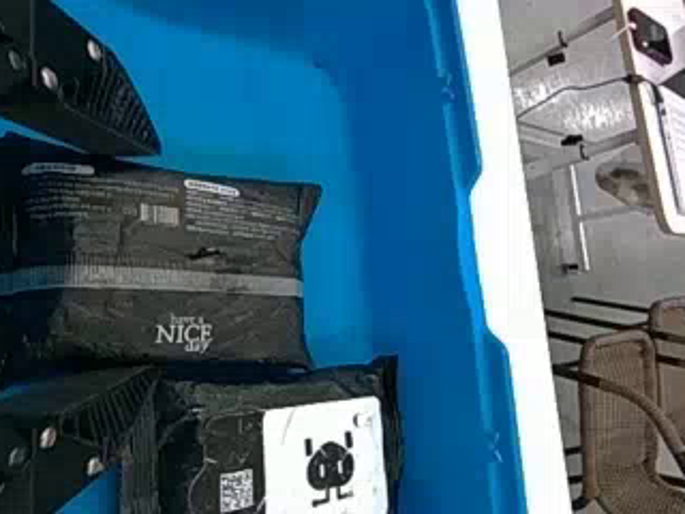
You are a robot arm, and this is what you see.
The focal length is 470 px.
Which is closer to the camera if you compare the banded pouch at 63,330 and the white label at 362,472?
The banded pouch
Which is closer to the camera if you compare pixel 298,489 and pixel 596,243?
Pixel 298,489
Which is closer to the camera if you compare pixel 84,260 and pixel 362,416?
Pixel 84,260
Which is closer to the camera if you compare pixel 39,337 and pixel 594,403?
Pixel 39,337
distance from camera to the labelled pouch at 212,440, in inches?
Roughly 6.4 inches
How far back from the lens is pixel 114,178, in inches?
Roughly 6.4 inches
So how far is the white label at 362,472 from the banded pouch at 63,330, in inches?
Roughly 5.4 inches
